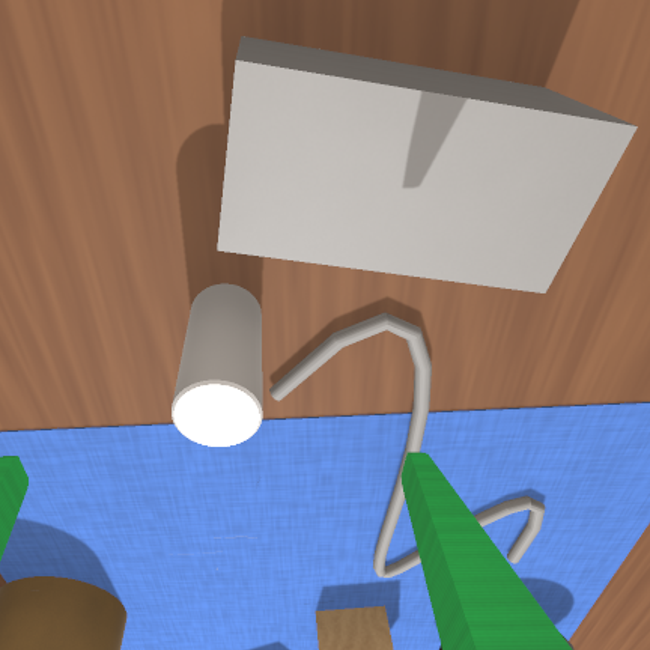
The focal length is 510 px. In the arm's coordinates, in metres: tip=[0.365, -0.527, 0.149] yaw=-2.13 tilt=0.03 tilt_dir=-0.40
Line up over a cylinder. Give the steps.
Cylinder: at (220, 369)
Where the gripper would land: (231, 265)
Gap right in the image ≈ -0.002 m
Gap up in the image ≈ -0.007 m
Image right, in the arm's axes = (cos(yaw), sin(yaw)) = (cos(-2.13), sin(-2.13)) = (-0.531, -0.848)
Image up, in the arm's axes = (-sin(yaw), cos(yaw)) = (0.848, -0.531)
Move = gap right × image right + gap up × image up = -0.002 × (-0.531, -0.848) + (-0.007) × (0.848, -0.531) = (-0.005, 0.005) m
Target = tip + move = (0.365, -0.527) + (-0.005, 0.005) = (0.360, -0.522) m
Distance to move = √((-0.005)² + 0.005²) = 0.007 m
Already lined up (within 0.02 m)? 0.007 < 0.02, so yes
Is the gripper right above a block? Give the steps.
Block: at (408, 167)
Where the gripper would land: (231, 265)
Gap right in the image ≈ 0.045 m
Gap up in the image ≈ 0.048 m
Image right, in the arm's axes = (cos(yaw), sin(yaw)) = (cos(-2.13), sin(-2.13)) = (-0.531, -0.848)
Image up, in the arm's axes = (-sin(yaw), cos(yaw)) = (0.848, -0.531)
Move = gap right × image right + gap up × image up = 0.045 × (-0.531, -0.848) + 0.048 × (0.848, -0.531) = (0.017, -0.064) m
Target = tip + move = (0.365, -0.527) + (0.017, -0.064) = (0.382, -0.591) m
Distance to move = √(0.017² + (-0.064)²) = 0.066 m
Lined up (within 0.02 m)? 0.066 ≥ 0.02, so no
